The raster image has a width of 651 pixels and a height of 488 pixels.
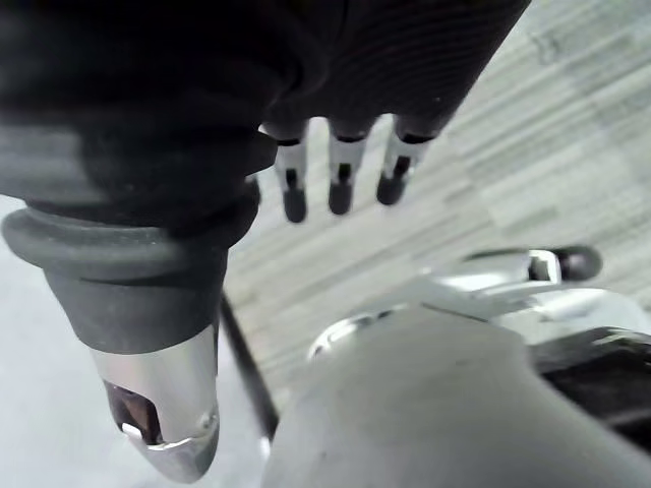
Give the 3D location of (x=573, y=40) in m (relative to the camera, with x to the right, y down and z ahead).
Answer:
(0.435, -0.367, 0.509)

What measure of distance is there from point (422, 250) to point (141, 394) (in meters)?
0.553

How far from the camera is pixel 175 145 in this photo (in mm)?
44

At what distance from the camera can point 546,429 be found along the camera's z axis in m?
0.073

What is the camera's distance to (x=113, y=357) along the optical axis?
6.3 centimetres

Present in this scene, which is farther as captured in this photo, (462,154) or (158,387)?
(462,154)

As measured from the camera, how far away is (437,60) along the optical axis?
0.230 feet

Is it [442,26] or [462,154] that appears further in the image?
[462,154]

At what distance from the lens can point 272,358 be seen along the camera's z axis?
0.656 meters

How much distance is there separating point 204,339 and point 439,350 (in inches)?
3.32

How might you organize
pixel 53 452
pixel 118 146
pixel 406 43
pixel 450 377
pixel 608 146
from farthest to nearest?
1. pixel 608 146
2. pixel 53 452
3. pixel 450 377
4. pixel 406 43
5. pixel 118 146

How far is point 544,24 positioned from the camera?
1.720 ft

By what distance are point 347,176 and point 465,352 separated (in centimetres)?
10.5

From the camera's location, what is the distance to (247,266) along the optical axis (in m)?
0.688

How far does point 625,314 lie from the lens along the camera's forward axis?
0.152m

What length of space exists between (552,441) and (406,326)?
70 millimetres

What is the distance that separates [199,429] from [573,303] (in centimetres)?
16.8

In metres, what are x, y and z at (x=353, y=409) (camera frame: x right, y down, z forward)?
(0.012, 0.050, 0.100)

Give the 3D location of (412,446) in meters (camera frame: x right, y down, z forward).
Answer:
(0.024, 0.048, 0.078)

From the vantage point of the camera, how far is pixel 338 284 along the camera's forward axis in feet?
2.026

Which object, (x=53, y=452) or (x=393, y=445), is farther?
(x=53, y=452)

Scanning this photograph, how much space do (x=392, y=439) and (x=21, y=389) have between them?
0.403 metres

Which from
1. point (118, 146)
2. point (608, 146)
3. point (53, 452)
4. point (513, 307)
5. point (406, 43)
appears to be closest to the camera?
point (118, 146)
